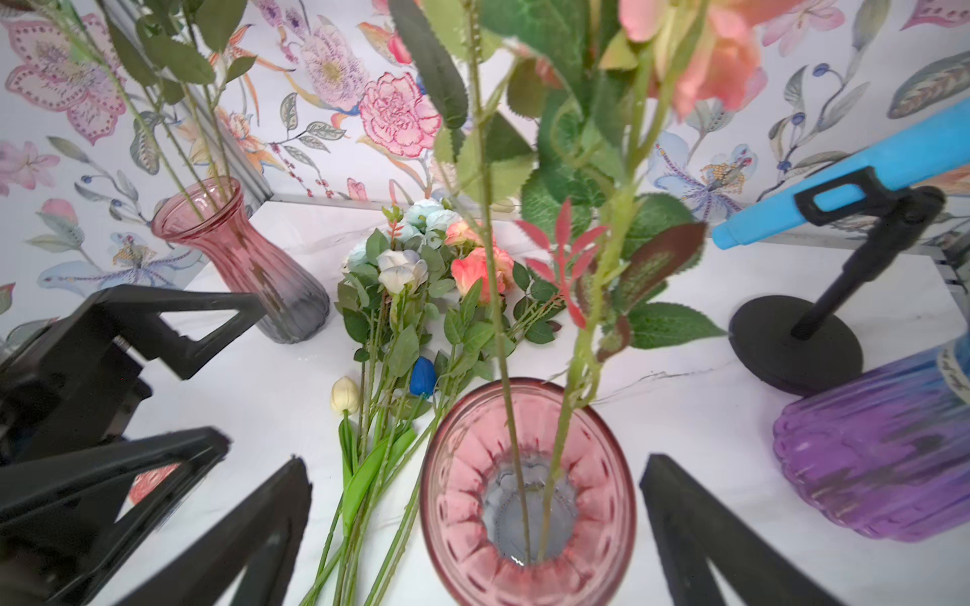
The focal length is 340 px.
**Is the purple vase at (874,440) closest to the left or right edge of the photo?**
right

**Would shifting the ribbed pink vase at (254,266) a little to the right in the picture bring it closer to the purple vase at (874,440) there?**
yes

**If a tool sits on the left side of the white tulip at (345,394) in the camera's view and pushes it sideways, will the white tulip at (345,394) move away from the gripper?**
no

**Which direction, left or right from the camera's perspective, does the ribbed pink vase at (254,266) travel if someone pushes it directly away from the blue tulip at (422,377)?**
left

